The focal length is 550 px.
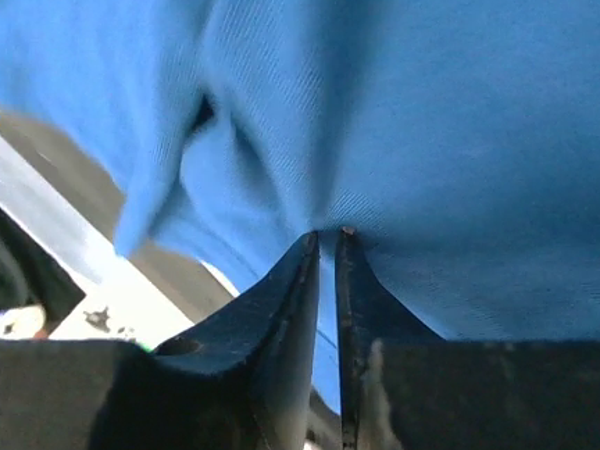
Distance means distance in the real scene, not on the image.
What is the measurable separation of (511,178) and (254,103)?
6.2cm

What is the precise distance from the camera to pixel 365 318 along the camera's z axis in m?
0.090

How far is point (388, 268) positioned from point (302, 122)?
0.124 feet

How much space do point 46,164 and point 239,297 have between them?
0.867 feet

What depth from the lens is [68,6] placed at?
167 millimetres

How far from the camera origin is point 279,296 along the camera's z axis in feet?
0.363

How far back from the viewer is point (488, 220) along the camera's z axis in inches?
4.44

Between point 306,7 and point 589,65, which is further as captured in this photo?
point 306,7

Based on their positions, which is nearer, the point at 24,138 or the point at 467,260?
the point at 467,260

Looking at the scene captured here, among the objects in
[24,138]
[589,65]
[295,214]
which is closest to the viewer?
[589,65]

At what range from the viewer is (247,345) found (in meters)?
0.086

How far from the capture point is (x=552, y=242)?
0.107m

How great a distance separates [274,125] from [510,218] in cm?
5.8

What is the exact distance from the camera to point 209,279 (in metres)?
0.294

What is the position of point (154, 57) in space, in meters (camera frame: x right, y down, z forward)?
(-0.038, -0.044, 0.144)

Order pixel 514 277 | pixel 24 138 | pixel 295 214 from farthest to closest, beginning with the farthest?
1. pixel 24 138
2. pixel 295 214
3. pixel 514 277

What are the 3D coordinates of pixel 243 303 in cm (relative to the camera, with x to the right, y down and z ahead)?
(-1.0, 1.4, 10.2)

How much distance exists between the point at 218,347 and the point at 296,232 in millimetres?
83

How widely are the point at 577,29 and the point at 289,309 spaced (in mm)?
71

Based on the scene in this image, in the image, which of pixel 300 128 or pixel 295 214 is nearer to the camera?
pixel 300 128

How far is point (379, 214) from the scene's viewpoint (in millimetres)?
134

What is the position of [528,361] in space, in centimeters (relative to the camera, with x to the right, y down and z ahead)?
(1.4, 0.8, 3.3)

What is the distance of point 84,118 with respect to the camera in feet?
0.730
